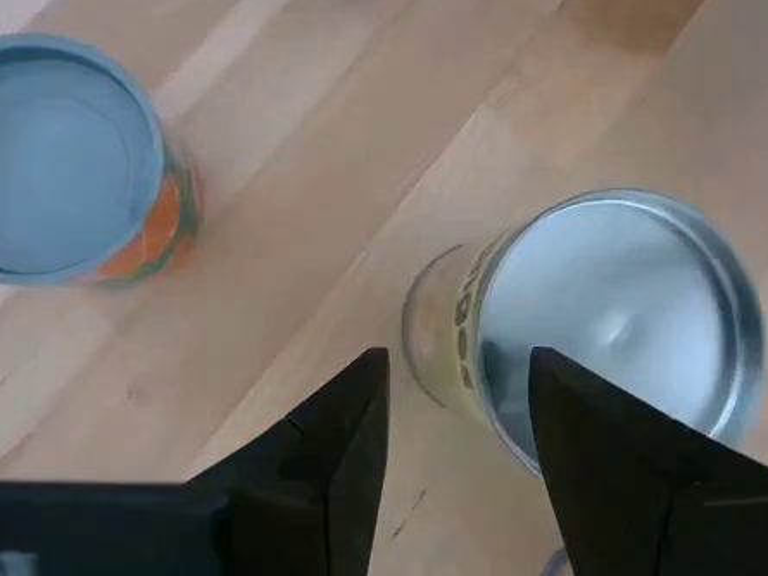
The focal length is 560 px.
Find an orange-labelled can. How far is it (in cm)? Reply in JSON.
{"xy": [30, 162], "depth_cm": 14.2}
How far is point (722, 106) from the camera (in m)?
0.238
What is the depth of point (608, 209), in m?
0.124
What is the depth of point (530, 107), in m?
0.222
